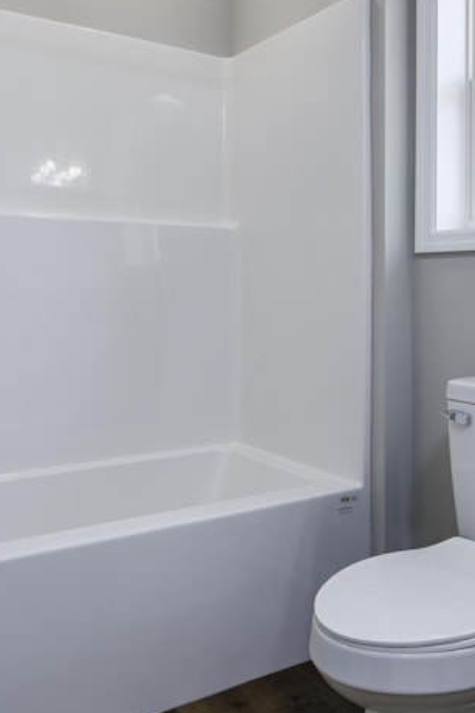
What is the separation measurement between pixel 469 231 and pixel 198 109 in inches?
47.8

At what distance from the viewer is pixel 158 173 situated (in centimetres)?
261

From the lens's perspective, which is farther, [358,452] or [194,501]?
[194,501]

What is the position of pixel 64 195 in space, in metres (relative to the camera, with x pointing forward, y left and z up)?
(2.43, 0.58, 0.54)

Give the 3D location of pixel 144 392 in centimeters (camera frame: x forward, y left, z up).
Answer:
(260, 32, -11)

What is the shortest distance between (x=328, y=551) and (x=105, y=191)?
1372mm

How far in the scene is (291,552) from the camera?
206 centimetres

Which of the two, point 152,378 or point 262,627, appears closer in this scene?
point 262,627

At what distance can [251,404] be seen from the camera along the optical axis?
8.87 ft

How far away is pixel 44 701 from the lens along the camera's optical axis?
174 centimetres

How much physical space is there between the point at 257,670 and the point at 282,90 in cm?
179

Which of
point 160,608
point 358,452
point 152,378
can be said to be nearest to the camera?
point 160,608

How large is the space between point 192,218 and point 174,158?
229 millimetres

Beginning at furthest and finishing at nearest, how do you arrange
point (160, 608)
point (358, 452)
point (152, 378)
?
point (152, 378) → point (358, 452) → point (160, 608)

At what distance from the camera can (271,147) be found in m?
2.52

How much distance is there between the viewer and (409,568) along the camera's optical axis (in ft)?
5.18

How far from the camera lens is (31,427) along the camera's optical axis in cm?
239

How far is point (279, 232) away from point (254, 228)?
16cm

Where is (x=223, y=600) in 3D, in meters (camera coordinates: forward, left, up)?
(1.97, 0.03, -0.62)

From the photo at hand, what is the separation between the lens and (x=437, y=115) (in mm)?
2042

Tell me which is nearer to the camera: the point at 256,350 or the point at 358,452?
the point at 358,452

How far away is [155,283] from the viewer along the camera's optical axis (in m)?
2.59

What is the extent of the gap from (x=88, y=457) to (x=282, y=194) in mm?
1096
